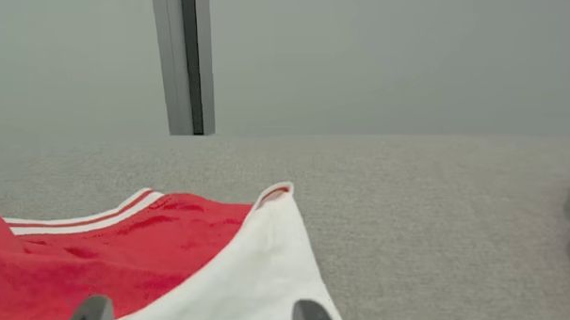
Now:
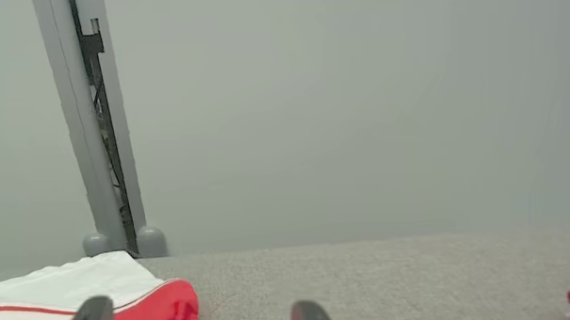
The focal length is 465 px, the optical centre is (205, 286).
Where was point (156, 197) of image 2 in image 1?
[228, 107]
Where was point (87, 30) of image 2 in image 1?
out of view
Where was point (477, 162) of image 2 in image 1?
[537, 99]
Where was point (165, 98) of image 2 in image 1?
[248, 10]
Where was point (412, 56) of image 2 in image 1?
out of view
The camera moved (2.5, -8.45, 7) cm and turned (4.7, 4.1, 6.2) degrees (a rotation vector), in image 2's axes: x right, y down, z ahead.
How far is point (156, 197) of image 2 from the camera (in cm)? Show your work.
In image 1: (228, 107)
Lens distortion: small
With the camera's turn undone = (228, 107) rotated by (-4.7, -4.1, -6.2) degrees = (178, 150)
Shift in y = 150 − 197 = -47 px
Pixels from centre = 150 − 286 = -136 px
Depth = (focal length × move down − pixels from centre × move ahead) / shift = (465 × (-8.45) − (-136) × 7) / (-47) = (-3929.25 − (-952)) / (-47) = -2977.25 / (-47) = 63.3 cm
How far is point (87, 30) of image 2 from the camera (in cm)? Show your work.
In image 1: out of view, so can't triangulate
Estimated depth ≈ 52.3 cm
